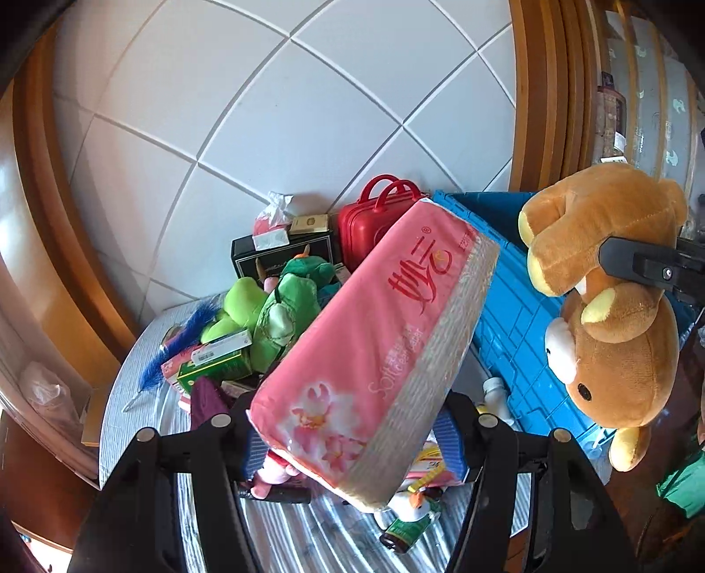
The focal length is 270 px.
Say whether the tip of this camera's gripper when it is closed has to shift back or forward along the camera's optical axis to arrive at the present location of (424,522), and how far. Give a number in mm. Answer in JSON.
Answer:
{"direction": "forward", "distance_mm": 152}

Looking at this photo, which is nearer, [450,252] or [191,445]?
[191,445]

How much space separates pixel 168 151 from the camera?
0.525 m

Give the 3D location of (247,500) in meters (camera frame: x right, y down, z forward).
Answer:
(-0.189, 0.367, 0.363)

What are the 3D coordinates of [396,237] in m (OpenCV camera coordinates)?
(0.017, -0.022, 0.098)

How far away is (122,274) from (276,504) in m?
0.847

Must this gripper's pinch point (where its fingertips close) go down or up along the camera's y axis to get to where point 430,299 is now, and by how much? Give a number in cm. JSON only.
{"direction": "up", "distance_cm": 3.5}

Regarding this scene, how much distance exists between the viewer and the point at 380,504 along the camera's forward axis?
63mm

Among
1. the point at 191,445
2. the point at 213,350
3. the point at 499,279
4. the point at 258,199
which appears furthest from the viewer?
the point at 258,199

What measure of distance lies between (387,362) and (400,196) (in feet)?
2.299

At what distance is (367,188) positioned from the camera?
0.675 meters

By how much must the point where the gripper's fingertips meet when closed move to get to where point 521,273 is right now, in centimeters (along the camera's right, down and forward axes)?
(24.5, -7.2, 20.3)

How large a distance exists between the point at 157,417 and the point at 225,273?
1.620 feet

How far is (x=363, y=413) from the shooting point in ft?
0.232

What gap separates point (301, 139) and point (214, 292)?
22.27 inches

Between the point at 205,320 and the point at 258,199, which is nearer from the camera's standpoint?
the point at 205,320

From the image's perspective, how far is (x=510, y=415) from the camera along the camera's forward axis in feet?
1.324

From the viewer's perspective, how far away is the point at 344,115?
1.978ft

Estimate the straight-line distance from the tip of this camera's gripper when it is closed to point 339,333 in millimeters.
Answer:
57

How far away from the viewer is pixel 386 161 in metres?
0.714

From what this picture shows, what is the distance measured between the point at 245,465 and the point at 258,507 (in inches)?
17.99

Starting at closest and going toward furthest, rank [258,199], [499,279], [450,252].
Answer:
[450,252]
[499,279]
[258,199]

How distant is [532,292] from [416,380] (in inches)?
13.03

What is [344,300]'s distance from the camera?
8.5 centimetres

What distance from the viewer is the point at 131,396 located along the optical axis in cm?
52.3

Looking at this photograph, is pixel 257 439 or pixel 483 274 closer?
pixel 257 439

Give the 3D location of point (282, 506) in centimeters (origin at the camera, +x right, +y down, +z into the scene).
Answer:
(-12.0, 36.2, 35.9)
